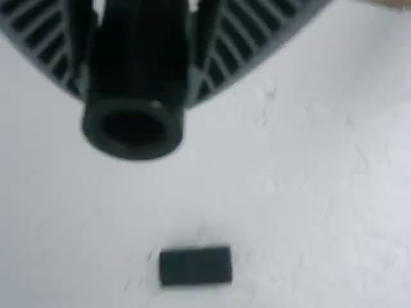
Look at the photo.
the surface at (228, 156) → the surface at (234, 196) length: 4.0 centimetres.
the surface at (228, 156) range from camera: 29.4 centimetres.
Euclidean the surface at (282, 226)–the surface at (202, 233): 7.9 centimetres.
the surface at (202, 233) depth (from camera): 28.3 centimetres.
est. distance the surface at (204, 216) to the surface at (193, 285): 6.4 centimetres.
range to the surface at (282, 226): 28.7 centimetres.
